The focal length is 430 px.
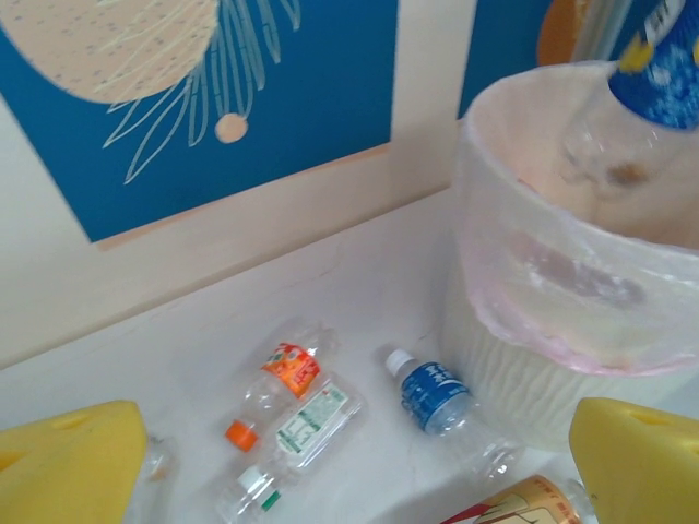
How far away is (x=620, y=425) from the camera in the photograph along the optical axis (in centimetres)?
7.8

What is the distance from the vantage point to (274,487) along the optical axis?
0.386m

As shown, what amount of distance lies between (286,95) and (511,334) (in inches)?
14.55

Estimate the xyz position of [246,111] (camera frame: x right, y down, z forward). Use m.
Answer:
(-0.119, -0.171, 0.490)

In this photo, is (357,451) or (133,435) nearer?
(133,435)

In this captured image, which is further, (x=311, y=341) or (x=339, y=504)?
(x=311, y=341)

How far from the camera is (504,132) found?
41.8cm

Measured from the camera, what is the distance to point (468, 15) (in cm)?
56.5

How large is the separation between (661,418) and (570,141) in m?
0.431

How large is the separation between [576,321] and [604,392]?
9.9cm

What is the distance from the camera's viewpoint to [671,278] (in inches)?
8.78

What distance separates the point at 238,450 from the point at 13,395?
0.281 meters

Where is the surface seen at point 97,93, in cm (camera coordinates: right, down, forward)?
(-23.8, -15.9, 40.1)

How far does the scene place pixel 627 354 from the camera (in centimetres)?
27.2

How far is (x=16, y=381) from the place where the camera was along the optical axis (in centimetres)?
50.6

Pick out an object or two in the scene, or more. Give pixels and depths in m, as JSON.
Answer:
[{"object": "blue-labelled bottle", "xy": [438, 395], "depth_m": 0.422}, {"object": "orange-labelled bottle", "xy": [286, 371], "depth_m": 0.447}, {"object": "green-labelled bottle", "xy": [311, 420], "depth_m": 0.408}]

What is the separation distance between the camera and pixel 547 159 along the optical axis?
18.10 inches

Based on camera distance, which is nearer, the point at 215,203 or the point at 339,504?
the point at 339,504
